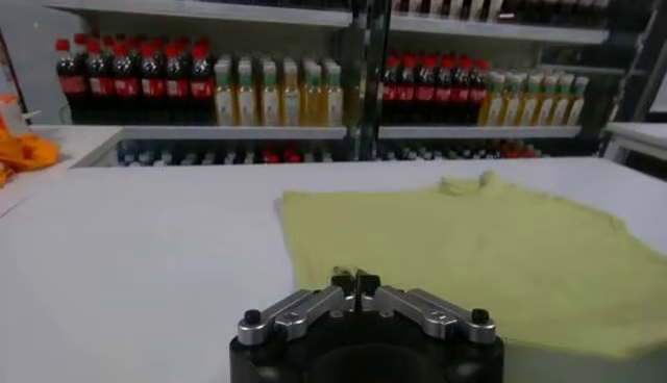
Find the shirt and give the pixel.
x=469, y=250
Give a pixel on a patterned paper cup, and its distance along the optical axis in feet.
No patterned paper cup visible
